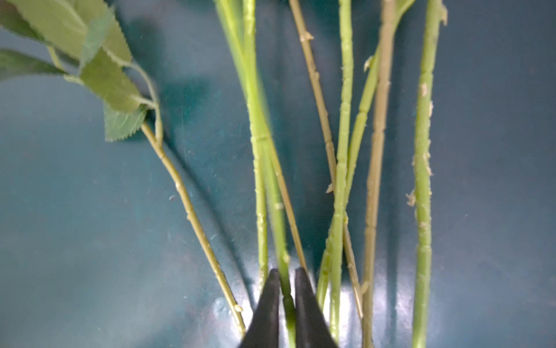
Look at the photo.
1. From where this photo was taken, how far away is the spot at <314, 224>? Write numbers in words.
four inches
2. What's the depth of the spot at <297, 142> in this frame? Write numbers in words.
four inches
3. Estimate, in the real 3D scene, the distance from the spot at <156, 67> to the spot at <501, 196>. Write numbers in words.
eight inches
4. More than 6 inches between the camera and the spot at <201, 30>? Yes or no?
no
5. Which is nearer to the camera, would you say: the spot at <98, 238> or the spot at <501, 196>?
the spot at <501, 196>
